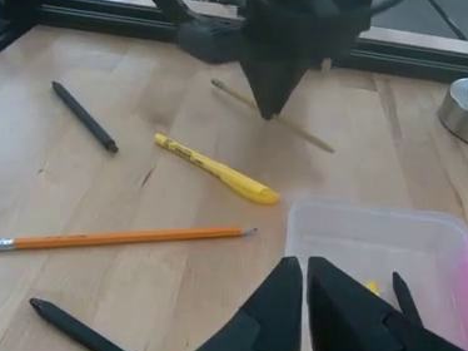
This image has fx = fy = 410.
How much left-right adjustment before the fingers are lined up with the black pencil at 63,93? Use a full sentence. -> For the fingers to line up with the black pencil at 63,93, the hand should shift 227 mm to the left.
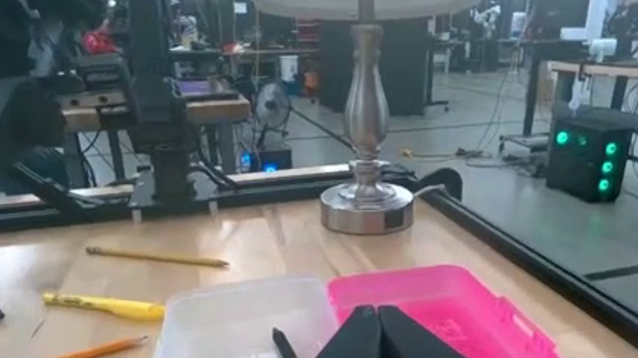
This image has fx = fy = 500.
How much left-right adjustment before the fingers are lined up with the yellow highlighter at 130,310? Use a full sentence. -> For the fingers to line up with the yellow highlighter at 130,310, the hand should shift 203 mm to the left.
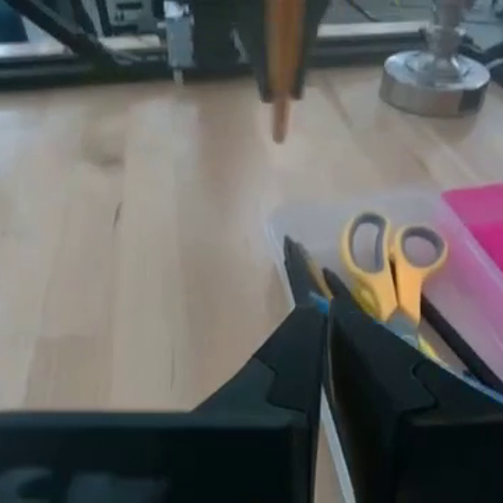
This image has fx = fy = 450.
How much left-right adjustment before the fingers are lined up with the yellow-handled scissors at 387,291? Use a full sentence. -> For the fingers to line up with the yellow-handled scissors at 387,291, the hand should shift 56 mm to the right.
